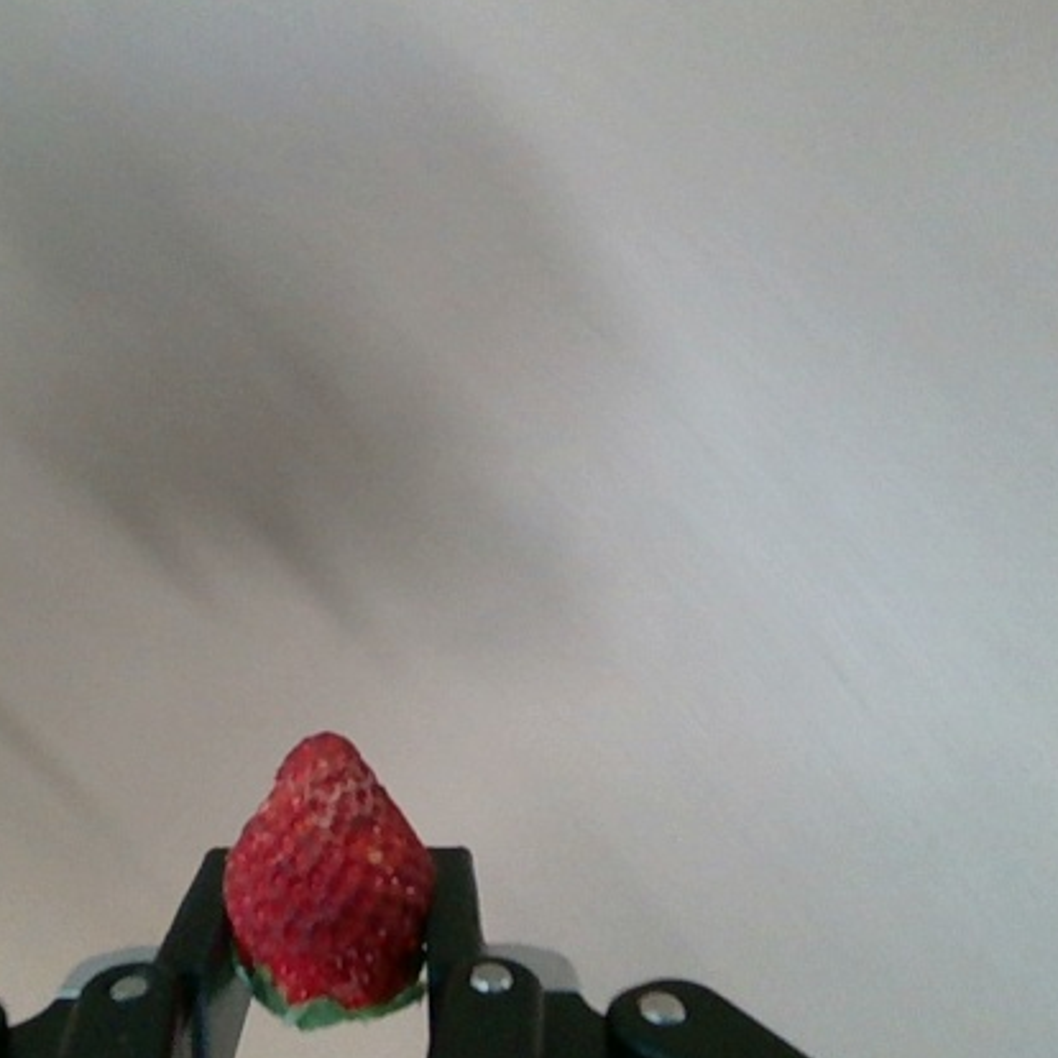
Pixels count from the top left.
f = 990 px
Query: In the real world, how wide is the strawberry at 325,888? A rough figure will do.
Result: About 3 cm.
